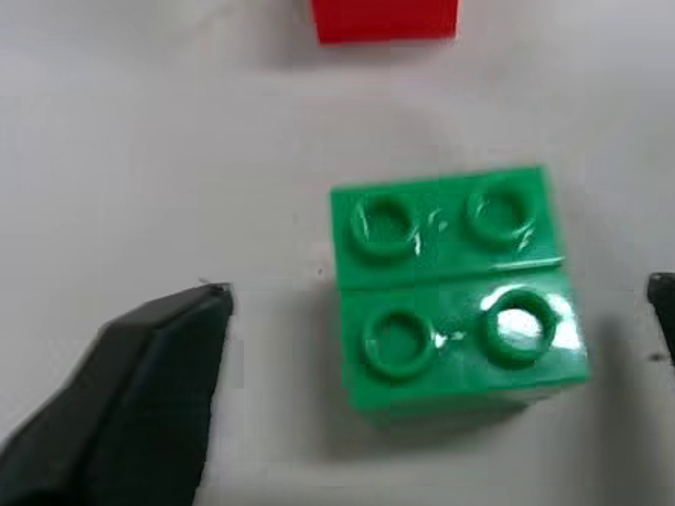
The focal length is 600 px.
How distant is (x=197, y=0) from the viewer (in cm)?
15.1

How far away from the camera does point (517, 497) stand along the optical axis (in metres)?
0.10

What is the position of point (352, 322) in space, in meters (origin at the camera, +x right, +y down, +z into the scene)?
(0.002, 0.010, 0.088)

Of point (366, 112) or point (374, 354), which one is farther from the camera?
point (366, 112)

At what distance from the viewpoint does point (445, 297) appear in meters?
0.09

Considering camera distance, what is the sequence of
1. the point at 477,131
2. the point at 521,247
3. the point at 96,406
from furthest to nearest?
the point at 477,131 → the point at 521,247 → the point at 96,406

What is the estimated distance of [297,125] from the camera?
0.444ft

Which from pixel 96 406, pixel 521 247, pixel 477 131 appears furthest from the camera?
pixel 477 131

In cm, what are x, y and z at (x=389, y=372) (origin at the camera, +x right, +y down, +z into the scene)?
(0.7, 1.7, 8.4)

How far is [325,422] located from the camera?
0.11 meters

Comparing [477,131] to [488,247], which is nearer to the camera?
[488,247]

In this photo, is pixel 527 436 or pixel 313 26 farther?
pixel 313 26

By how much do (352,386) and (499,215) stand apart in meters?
0.03

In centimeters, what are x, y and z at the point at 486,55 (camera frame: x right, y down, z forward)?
(3.4, -4.5, 13.4)

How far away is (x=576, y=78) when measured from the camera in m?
0.13

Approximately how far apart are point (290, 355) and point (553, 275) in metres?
0.05

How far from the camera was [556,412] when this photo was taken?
10.6 cm

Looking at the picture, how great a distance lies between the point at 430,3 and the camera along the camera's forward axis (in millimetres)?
123

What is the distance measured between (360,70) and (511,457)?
88mm

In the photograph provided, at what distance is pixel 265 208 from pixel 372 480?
0.06 m

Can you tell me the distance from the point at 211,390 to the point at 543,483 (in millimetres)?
60

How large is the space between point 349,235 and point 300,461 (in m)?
0.04

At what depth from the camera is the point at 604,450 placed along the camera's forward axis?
0.10 m
